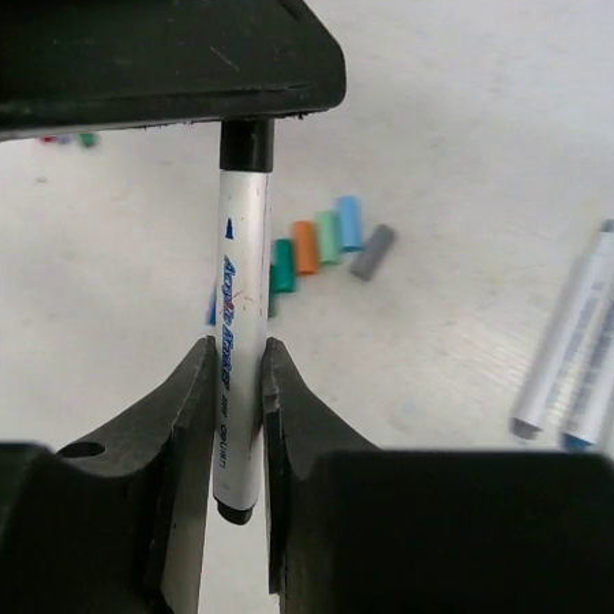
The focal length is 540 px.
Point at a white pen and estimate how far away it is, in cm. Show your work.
Pixel: (586, 283)
Opposite edges: (520, 437), (612, 220)
Apparent size = √((612 − 520)² + (437 − 220)²) = 236 px
Physical size ≈ 11.3 cm
Distance = focal length × physical size ÷ apparent size = 540 × 11.3 ÷ 236 = 25.9 cm
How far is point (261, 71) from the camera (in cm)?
10.3
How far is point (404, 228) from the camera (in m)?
0.293
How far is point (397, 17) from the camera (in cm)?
31.8
